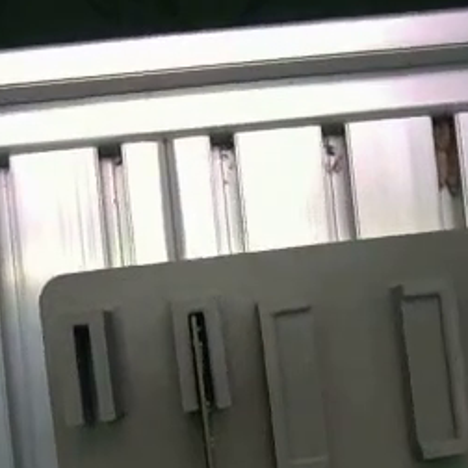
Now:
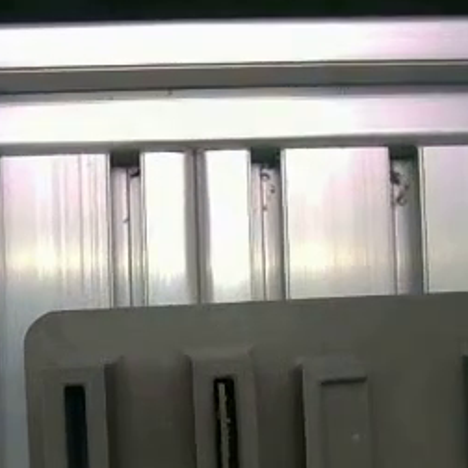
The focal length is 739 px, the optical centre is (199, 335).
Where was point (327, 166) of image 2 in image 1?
[273, 144]
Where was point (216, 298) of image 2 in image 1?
[189, 256]
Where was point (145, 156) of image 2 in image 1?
[126, 147]
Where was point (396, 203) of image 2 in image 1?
[332, 171]
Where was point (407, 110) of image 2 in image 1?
[335, 94]
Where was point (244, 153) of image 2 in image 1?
[205, 139]
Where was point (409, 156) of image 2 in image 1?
[339, 132]
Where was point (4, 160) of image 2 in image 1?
[13, 158]
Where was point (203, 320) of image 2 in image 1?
[178, 272]
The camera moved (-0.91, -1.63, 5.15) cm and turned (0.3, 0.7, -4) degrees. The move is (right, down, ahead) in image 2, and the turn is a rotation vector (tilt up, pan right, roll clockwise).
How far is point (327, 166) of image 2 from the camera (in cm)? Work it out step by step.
Same point in image 1: (273, 144)
Lens distortion: small
Without the rotation = (273, 144) rotated by (-0.3, -0.7, 4) degrees = (277, 154)
Parallax in x = 277 − 327 = -50 px
Pixels from centre = 277 − 199 = 78 px
Depth = (focal length × move right − pixels from centre × move ahead) / parallax = (739 × (-0.91) − 78 × 5.15) / (-50) = (-672.49 − 401.7) / (-50) = -1074.19 / (-50) = 21.5 cm
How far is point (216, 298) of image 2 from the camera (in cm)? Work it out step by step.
Same point in image 1: (189, 256)
Lens distortion: small
Without the rotation = (189, 256) rotated by (-0.3, -0.7, 4) degrees = (185, 259)
Parallax in y = 259 − 298 = -39 px
Pixels from centre = 259 − 335 = -76 px
Depth = (focal length × move down − pixels from centre × move ahead) / parallax = (739 × (-1.63) − (-76) × 5.15) / (-39) = (-1204.57 − (-391.4)) / (-39) = -813.17 / (-39) = 20.9 cm
